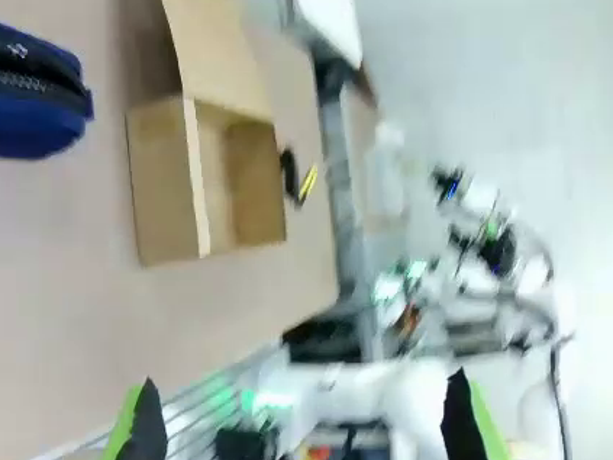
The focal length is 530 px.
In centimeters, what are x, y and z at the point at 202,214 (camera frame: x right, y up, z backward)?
(-11.4, 1.8, -56.7)

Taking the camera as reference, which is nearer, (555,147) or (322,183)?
(322,183)

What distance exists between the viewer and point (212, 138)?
76.7cm

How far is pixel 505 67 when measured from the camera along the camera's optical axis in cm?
323.7

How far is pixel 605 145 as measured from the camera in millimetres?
3069

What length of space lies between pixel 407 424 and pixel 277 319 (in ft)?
1.050

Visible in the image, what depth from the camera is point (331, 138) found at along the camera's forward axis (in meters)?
2.034

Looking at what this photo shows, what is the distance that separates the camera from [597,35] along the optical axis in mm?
2958

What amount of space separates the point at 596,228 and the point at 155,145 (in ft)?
10.960

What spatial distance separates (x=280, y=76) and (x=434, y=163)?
2633 millimetres

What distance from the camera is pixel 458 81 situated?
3365 millimetres

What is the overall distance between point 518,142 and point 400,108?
840 millimetres

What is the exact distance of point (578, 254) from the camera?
321.9cm

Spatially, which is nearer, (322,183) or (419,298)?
(322,183)

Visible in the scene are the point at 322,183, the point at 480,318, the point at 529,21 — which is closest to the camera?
the point at 322,183

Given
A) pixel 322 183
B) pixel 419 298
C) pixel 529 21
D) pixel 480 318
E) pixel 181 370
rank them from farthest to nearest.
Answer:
1. pixel 529 21
2. pixel 480 318
3. pixel 419 298
4. pixel 322 183
5. pixel 181 370

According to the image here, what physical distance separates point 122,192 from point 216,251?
7.99 inches

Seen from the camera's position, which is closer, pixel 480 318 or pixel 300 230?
pixel 300 230

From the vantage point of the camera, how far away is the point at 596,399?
10.645 feet

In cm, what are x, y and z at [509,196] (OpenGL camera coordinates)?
(136.9, 22.3, -335.8)

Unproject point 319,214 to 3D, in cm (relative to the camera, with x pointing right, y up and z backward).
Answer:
(2.9, 3.5, -116.5)

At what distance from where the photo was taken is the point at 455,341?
2.719 meters

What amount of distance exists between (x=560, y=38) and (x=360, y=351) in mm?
2426
